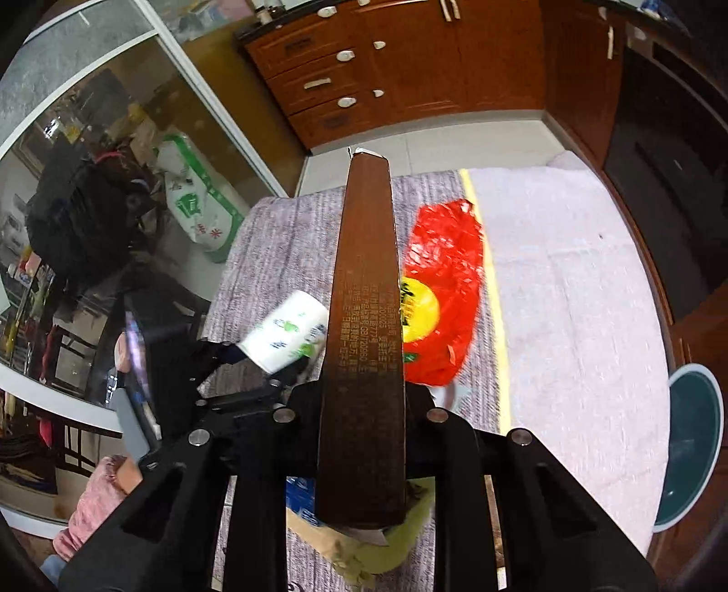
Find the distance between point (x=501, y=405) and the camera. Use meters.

Point (x=501, y=405) sits about 0.21 meters away.

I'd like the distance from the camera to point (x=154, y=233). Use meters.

I'd estimate 1.48 meters.

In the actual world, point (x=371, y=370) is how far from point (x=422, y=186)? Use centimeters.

Estimated: 32 centimeters.

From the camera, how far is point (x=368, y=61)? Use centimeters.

It's 84 centimeters away.

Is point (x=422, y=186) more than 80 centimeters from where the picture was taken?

no

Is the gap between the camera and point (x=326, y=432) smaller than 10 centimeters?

yes

